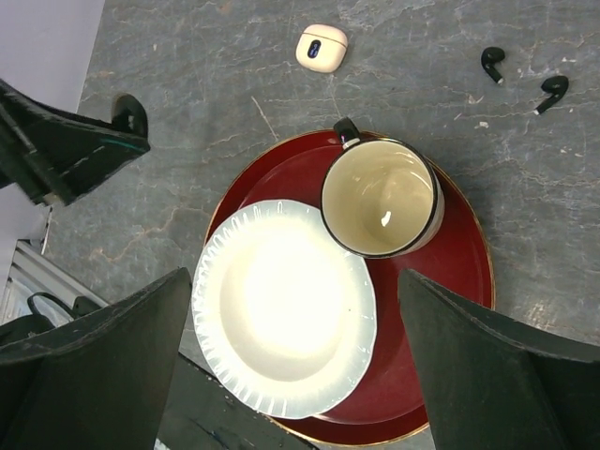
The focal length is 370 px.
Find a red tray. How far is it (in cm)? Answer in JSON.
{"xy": [459, 272], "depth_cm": 31.3}
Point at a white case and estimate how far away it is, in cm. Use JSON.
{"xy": [321, 49], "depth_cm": 37.1}
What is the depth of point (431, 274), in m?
0.33
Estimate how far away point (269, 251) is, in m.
0.39
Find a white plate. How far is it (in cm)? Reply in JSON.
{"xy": [282, 310], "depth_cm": 38.4}
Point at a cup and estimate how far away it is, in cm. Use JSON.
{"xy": [380, 197], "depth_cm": 34.6}
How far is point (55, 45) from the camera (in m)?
0.61
